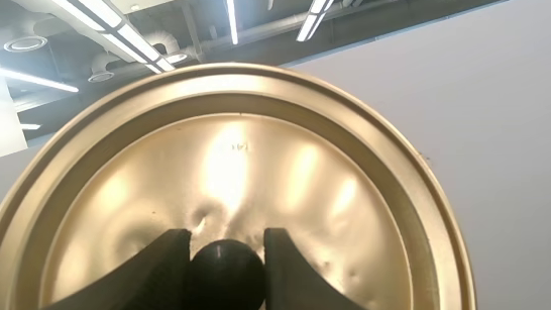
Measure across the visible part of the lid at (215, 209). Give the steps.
Physical span ≈ 15.3 cm
Edge pixels: (13, 187), (460, 237)
Span in pixels = √((460 - 13)² + (237 - 187)²) = 450 px
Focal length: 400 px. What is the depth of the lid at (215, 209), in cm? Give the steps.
Distance = focal length × physical span / span in pixels = 400 × 15.3 / 450 = 13.6 cm
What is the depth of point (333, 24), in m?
5.127
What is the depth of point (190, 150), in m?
0.146
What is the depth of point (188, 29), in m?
4.464
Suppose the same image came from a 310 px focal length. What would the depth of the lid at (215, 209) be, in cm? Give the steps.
Distance = focal length × physical span / span in pixels = 310 × 15.3 / 450 = 10.5 cm
